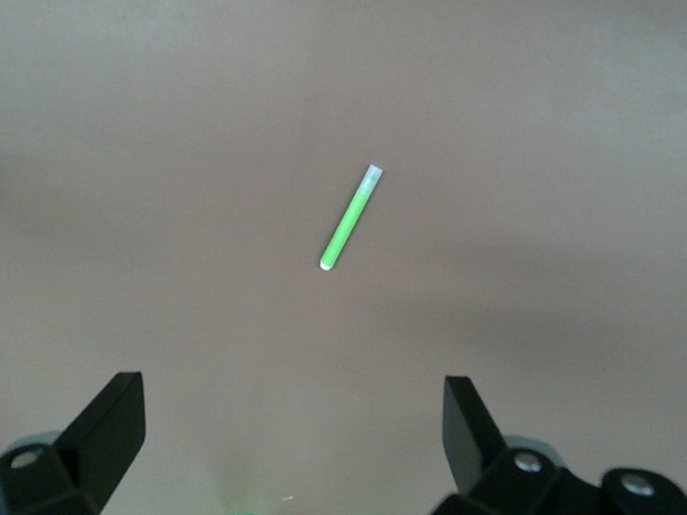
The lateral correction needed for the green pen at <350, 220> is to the right.
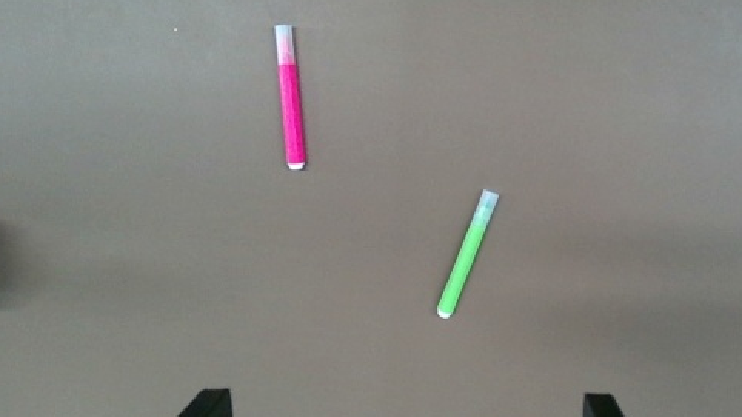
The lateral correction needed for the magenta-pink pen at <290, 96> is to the left.
